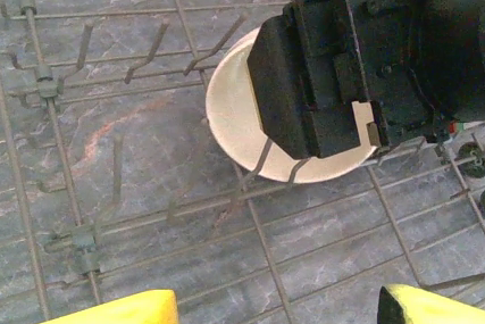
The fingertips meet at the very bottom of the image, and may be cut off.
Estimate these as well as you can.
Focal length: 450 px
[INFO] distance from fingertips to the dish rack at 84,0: 35.2 cm
